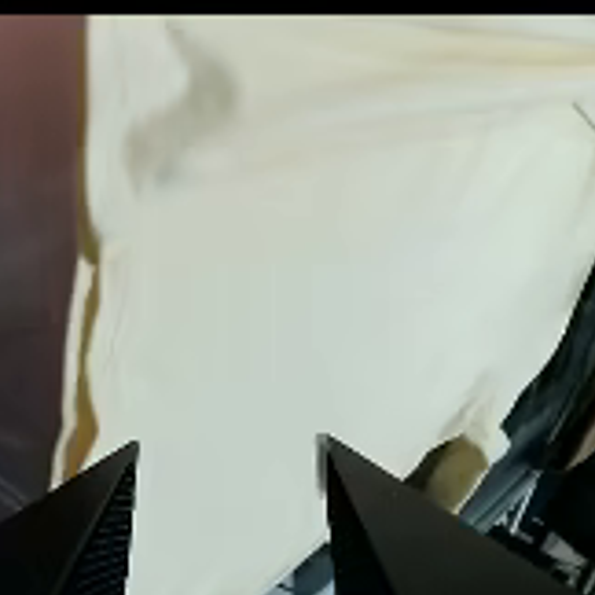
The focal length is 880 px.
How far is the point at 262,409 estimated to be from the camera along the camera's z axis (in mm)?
394

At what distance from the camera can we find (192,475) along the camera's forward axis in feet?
1.198

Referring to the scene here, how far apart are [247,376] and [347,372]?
9.7 cm

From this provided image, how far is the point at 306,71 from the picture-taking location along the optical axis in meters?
0.306

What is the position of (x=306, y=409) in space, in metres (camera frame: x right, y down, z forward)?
(0.005, 0.055, 0.433)

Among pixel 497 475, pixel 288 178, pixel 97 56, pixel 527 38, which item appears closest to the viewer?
pixel 97 56

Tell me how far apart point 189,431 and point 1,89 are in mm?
178

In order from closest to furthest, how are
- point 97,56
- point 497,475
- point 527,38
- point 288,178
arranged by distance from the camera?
point 97,56, point 288,178, point 527,38, point 497,475

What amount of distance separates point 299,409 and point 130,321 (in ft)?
0.522

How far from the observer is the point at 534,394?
2.923 feet

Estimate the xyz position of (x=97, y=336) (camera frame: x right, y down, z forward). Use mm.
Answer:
(-63, 12, 274)

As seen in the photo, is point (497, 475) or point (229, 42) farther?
point (497, 475)

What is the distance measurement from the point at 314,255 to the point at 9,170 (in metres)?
0.174

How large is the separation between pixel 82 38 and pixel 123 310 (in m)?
0.092

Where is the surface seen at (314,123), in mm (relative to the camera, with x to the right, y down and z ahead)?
(6, -64, 326)

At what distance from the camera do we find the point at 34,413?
0.265 meters

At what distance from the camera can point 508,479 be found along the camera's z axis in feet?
3.122

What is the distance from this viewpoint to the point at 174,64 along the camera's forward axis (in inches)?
9.83

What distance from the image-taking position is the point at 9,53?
0.664 ft

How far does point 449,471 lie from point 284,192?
1.351 feet

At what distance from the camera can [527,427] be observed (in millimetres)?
927

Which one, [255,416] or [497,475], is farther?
[497,475]

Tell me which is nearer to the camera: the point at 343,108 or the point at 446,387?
the point at 343,108
